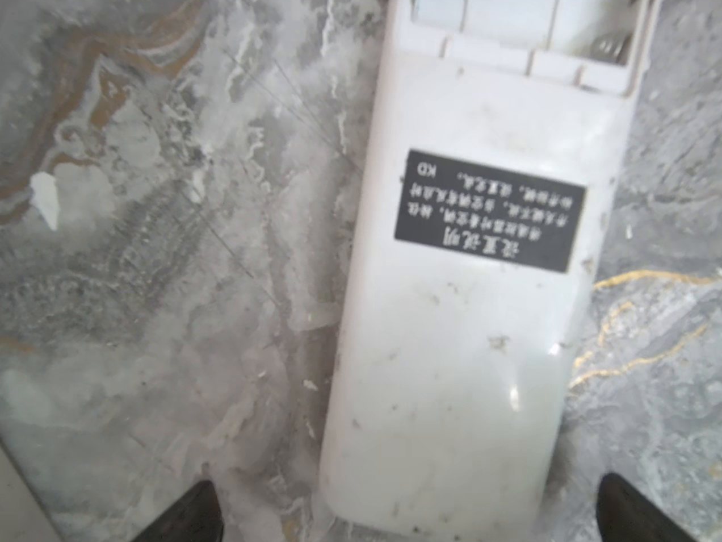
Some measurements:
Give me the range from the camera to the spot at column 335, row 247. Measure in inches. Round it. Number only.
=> 4
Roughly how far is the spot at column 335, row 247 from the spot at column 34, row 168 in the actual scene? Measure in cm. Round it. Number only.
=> 8
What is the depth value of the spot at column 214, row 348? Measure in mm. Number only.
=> 106
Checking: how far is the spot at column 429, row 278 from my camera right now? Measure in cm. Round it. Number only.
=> 8
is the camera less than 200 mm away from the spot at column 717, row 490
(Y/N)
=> Y
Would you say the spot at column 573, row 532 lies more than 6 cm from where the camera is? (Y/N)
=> Y
